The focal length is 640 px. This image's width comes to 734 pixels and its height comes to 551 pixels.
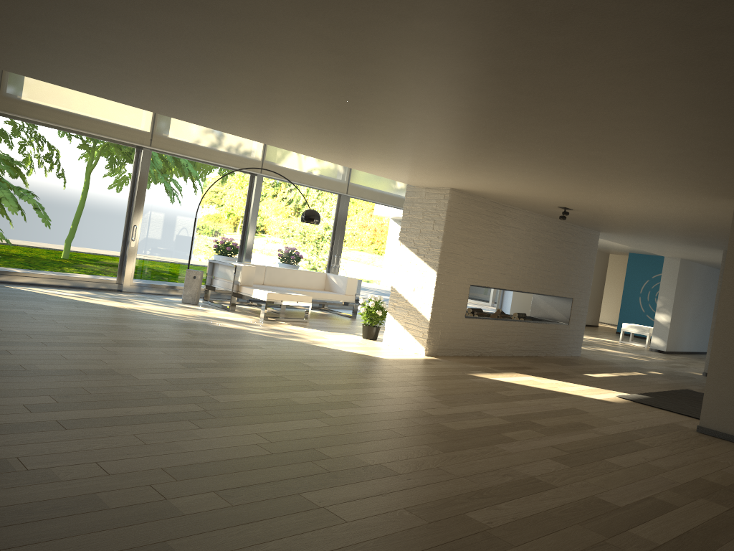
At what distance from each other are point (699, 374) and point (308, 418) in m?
8.18

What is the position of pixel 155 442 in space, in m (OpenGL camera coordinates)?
(-1.01, -0.83, -3.03)

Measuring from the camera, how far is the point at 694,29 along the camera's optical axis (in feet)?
7.07

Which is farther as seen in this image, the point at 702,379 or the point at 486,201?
the point at 702,379

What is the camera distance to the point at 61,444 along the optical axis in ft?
9.24

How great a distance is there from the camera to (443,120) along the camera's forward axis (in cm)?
402

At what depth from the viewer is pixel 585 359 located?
31.2ft

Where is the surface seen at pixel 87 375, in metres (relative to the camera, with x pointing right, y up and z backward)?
(-1.80, -0.70, -4.09)

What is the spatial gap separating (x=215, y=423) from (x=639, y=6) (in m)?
2.80

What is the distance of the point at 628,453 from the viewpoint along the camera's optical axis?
13.9ft

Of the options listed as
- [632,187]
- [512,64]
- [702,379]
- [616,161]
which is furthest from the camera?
[702,379]

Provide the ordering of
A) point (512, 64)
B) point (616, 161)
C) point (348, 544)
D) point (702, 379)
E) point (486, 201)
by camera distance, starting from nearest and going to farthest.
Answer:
point (348, 544) → point (512, 64) → point (616, 161) → point (486, 201) → point (702, 379)

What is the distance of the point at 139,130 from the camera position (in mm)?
8801

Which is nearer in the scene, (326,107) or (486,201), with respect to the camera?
(326,107)

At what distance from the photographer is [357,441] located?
3.54 meters

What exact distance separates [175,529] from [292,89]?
2.57m

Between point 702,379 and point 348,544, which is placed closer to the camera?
point 348,544

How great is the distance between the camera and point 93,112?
8.35 meters

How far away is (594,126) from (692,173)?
135 cm

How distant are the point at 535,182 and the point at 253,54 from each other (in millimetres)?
3502

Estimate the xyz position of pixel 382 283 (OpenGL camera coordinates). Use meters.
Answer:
(0.30, -0.32, -12.54)

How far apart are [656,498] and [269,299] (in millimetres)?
5819

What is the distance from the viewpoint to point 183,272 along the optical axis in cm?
968
